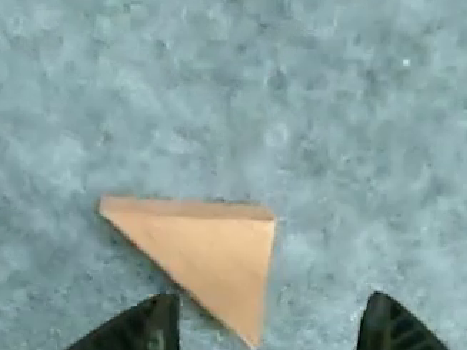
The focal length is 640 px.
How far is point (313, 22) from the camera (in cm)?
11.7
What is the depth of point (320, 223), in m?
0.137
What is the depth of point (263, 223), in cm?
12.8
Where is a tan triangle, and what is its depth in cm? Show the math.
Position in the image: (199, 250)
Endpoints: (172, 279), (242, 203)
Span in pixels = sqrt((242 - 172)^2 + (279 - 203)^2) = 103 px
Real span: about 2.1 cm
Depth = focal length * real span / span in pixels = 640 * 2.1 / 103 = 13.0 cm
